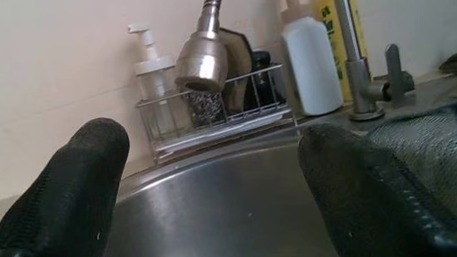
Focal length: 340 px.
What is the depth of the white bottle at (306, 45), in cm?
44.0
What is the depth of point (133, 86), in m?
0.508
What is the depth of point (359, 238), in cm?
7.3
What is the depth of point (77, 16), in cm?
49.9
